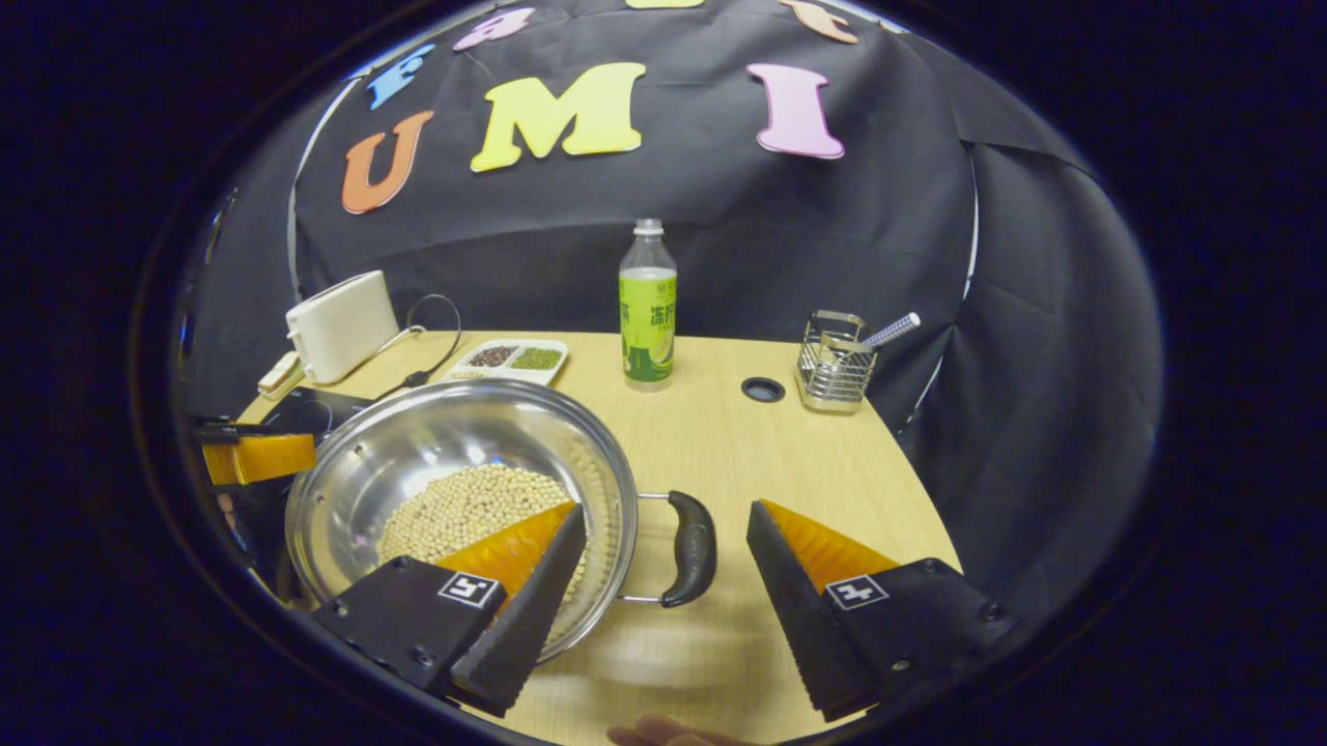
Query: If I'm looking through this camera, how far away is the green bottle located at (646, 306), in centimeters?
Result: Its depth is about 33.4 cm.
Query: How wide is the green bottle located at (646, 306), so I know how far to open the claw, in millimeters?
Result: Approximately 60 mm.
